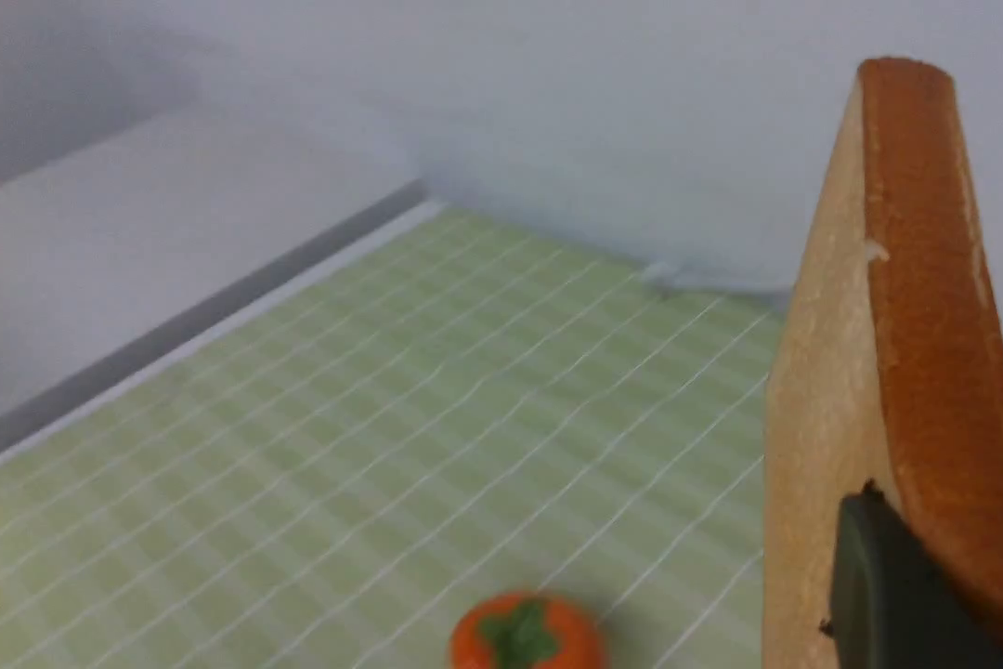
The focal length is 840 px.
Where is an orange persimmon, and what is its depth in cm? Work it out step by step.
Location: (527, 630)
Endpoints: (454, 630), (597, 630)
Size in pixels = 597 - 454 = 143 px
Actual size ≈ 8.8 cm
Depth = focal length · actual size / size in pixels = 840 · 8.8 / 143 = 51.7 cm
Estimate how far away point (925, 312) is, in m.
0.13
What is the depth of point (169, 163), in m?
1.13
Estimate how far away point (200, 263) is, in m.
0.92
